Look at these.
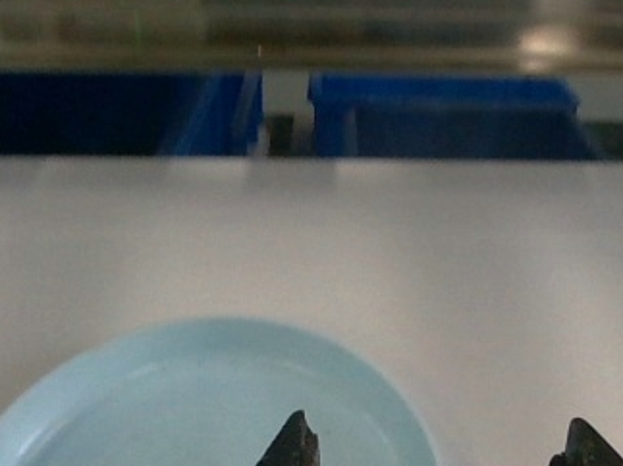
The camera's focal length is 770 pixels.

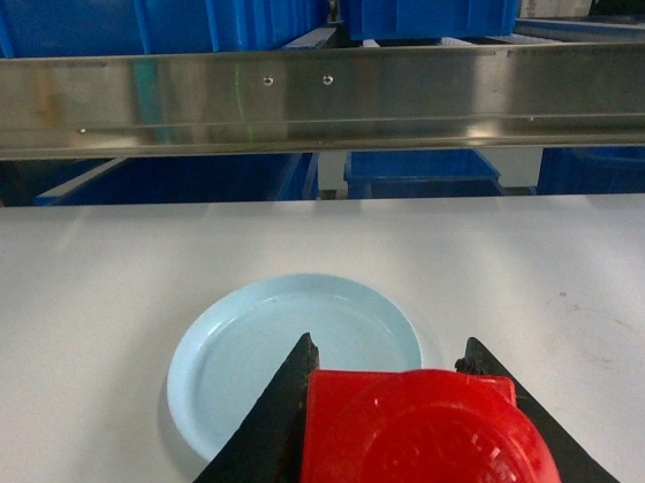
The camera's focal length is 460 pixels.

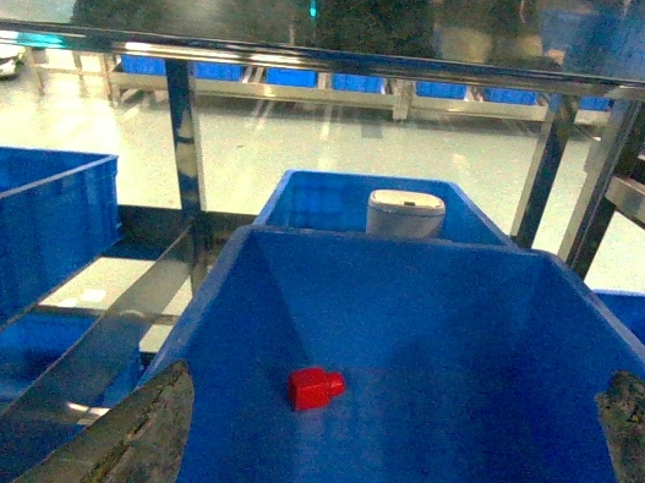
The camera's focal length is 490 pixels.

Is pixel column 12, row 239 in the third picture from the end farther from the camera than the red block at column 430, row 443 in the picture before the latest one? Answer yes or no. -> Yes.
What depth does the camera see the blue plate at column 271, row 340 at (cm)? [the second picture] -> 37.7 cm.
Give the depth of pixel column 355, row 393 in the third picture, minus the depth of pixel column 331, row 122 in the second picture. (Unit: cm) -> 8.1 cm.
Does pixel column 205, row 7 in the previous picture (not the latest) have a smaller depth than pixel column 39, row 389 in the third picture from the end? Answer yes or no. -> No.
